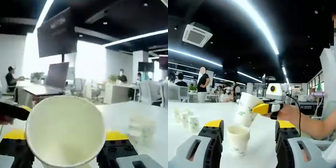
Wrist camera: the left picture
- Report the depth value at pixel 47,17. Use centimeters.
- ~366 centimeters.
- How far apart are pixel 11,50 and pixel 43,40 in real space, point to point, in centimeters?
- ~420 centimeters.
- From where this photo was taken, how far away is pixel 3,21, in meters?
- ~2.94 meters.
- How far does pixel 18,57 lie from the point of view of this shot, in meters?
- ~4.37 meters.
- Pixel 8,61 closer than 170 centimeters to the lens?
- No.
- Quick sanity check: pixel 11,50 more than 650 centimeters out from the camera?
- No.
